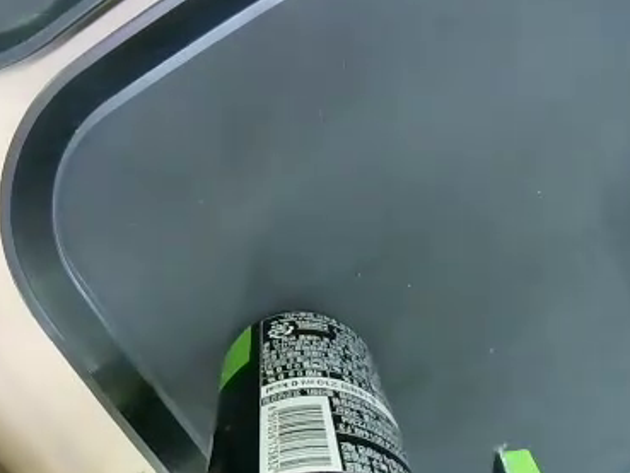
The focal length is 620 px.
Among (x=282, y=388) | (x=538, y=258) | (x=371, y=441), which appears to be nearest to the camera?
(x=371, y=441)

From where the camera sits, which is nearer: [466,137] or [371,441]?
[371,441]

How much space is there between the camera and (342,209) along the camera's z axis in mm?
199

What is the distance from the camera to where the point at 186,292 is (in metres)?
0.202

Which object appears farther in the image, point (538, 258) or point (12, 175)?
point (538, 258)

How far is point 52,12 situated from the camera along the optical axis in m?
0.176

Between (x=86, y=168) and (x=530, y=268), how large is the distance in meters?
0.154

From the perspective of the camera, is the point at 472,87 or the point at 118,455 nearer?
the point at 472,87

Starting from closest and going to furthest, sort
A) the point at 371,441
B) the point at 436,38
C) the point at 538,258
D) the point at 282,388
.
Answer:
the point at 371,441 < the point at 282,388 < the point at 436,38 < the point at 538,258

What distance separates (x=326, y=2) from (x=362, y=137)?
0.144ft

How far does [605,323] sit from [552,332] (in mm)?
23

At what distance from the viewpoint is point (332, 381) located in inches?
6.37

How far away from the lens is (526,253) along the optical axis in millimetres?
208

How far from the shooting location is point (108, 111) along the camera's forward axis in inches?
7.32

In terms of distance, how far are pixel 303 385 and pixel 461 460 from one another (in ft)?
0.334

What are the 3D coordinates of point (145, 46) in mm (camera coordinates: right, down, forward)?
(-52, -60, 182)

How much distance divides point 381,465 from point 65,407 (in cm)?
13.5

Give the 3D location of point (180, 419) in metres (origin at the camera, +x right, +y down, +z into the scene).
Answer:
(-0.048, 0.065, 0.212)

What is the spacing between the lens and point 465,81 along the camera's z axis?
192mm

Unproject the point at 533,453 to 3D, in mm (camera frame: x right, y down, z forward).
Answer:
(89, 85, 229)

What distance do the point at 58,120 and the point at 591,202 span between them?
181 mm

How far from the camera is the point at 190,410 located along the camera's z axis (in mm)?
212

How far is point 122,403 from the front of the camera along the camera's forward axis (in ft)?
0.657
